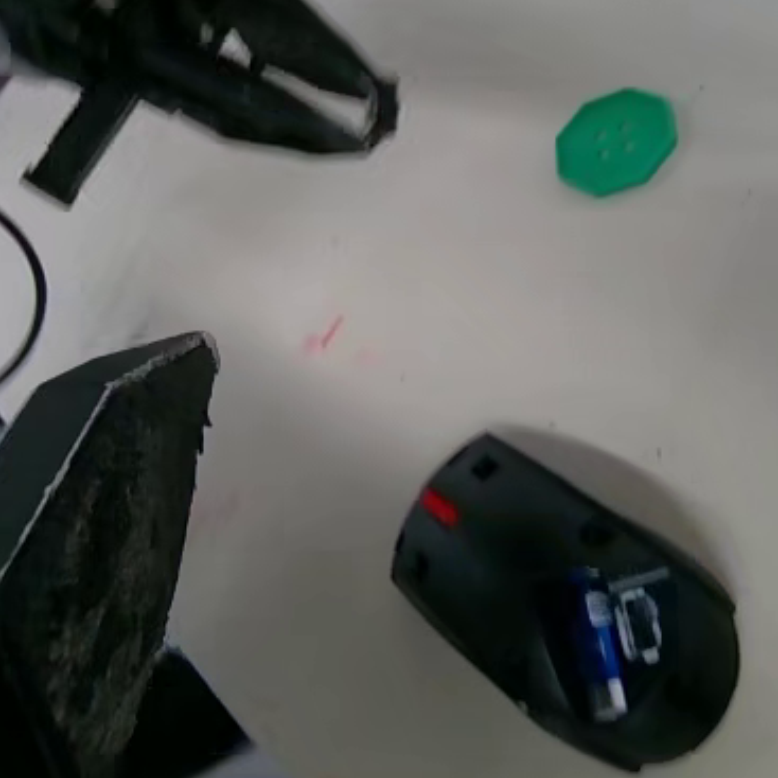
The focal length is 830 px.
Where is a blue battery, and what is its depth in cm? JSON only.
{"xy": [596, 647], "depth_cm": 21.0}
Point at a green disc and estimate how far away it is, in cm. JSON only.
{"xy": [620, 138], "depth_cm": 29.9}
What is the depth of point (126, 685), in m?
0.071
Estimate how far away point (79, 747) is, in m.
0.064
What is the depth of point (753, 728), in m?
0.200
